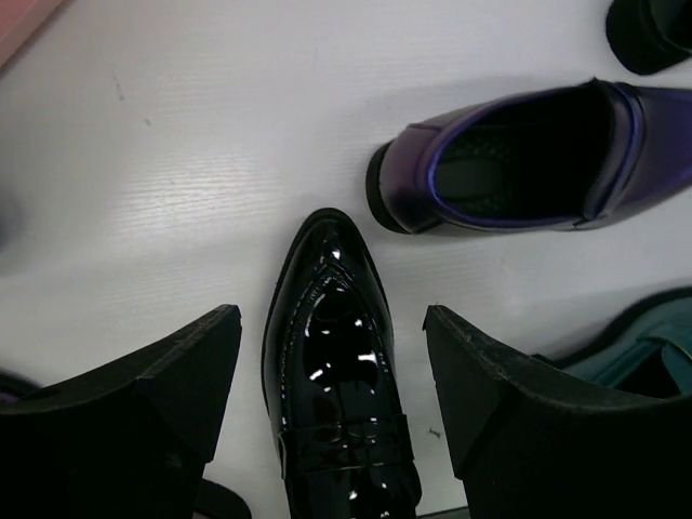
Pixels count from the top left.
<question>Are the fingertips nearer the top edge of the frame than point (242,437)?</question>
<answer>Yes.</answer>
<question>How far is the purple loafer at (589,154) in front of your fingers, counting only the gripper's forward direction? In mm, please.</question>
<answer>That'd be 124 millimeters.</answer>
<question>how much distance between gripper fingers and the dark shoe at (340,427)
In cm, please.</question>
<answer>It measures 15.1 centimeters.</answer>
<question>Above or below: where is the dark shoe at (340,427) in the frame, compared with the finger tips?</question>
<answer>In the frame, the dark shoe at (340,427) is below the finger tips.</answer>
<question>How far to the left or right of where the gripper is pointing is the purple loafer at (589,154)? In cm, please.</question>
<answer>Maybe 14.8 centimeters to the right.</answer>
